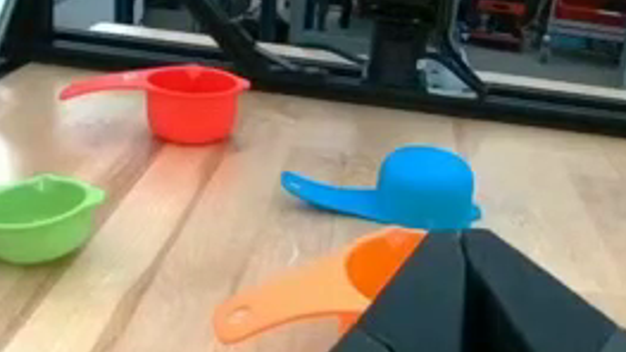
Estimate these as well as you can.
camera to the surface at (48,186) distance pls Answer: 463 mm, roughly.
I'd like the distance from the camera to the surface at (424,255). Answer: That's 96 mm.
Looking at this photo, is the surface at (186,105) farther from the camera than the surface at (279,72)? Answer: No.
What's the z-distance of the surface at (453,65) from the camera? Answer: Estimated at 746 mm.
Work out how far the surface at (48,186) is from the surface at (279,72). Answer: Estimated: 326 mm.
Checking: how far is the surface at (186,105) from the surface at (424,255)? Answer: It comes to 512 mm.
